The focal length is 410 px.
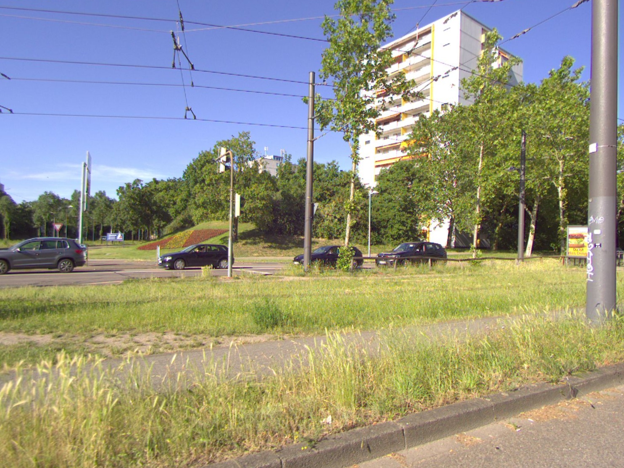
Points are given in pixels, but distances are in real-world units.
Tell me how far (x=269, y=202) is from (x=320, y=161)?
56.0 ft

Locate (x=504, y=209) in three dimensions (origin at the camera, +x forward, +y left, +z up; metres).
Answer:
(67.53, -30.59, 3.81)

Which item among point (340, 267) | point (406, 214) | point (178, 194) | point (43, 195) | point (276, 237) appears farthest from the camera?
point (178, 194)

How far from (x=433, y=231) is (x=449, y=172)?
22.1 m

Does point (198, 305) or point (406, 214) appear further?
point (406, 214)

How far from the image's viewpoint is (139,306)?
7.36 metres

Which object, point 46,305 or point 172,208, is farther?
point 172,208

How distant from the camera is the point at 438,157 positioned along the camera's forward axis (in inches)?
2300

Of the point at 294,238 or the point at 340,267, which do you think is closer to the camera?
the point at 340,267

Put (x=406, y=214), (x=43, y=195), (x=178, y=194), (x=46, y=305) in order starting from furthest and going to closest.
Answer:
(x=178, y=194) → (x=43, y=195) → (x=406, y=214) → (x=46, y=305)

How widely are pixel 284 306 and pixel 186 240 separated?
40838 mm

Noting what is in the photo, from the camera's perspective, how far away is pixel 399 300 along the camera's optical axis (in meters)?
8.24

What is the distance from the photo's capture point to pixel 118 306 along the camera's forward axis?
7322 millimetres

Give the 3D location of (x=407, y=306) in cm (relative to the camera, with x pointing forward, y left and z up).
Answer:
(796, -182, -133)

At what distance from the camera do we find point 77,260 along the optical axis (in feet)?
64.3

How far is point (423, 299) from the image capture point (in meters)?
7.94

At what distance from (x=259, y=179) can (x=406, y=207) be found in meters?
19.8

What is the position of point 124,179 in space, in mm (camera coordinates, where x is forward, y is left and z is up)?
(53374, 24735, 6877)

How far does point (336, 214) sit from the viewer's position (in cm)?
4989

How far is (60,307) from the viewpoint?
7.35m

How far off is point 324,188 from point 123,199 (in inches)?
1047

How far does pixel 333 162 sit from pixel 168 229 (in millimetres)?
24713

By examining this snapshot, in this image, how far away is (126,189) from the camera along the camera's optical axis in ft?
173
